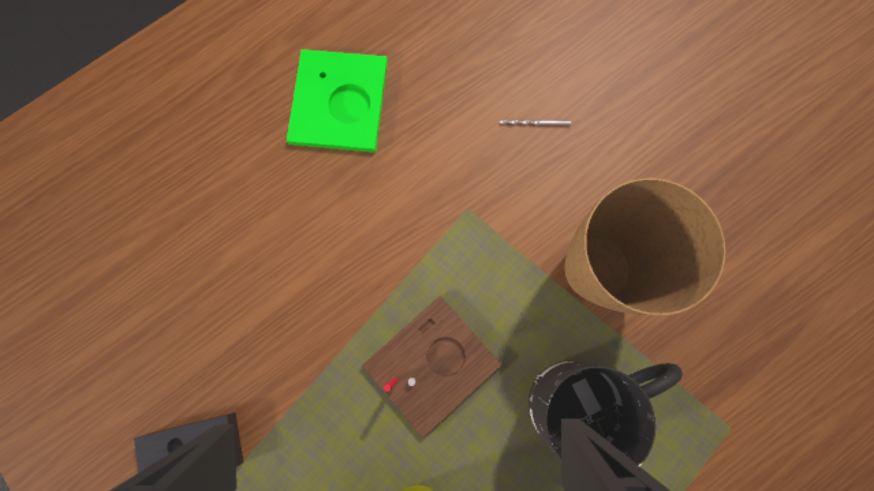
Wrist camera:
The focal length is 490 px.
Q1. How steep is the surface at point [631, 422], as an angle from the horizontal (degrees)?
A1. 89

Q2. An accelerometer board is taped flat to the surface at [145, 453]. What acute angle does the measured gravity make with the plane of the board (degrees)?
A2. 90

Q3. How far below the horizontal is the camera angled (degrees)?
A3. 80

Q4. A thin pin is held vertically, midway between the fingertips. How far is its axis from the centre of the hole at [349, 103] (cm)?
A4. 25

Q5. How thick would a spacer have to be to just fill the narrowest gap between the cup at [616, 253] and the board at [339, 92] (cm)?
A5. 19

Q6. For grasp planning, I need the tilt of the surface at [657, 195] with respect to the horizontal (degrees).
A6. 86

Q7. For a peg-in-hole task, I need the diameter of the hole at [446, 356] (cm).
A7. 3

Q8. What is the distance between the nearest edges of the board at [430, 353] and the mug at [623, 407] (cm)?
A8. 3

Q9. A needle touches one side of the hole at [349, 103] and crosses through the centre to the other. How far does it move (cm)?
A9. 4

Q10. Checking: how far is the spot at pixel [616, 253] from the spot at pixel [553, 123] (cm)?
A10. 13

